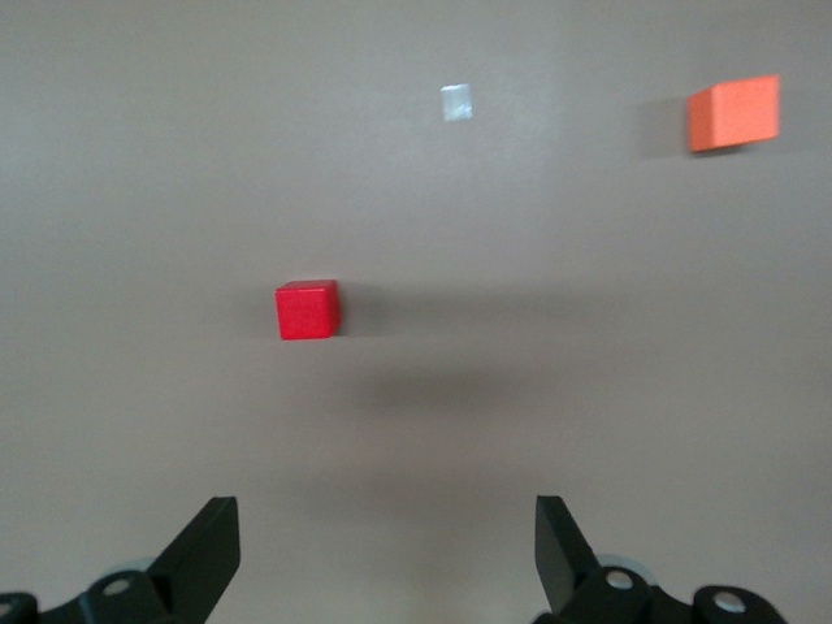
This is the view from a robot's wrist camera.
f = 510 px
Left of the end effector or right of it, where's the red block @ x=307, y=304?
The answer is left.
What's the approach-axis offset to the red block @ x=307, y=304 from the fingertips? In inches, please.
That'd be 12.0 in.
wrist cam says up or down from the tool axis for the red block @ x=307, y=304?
Go up.
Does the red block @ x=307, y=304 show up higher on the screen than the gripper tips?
Yes.
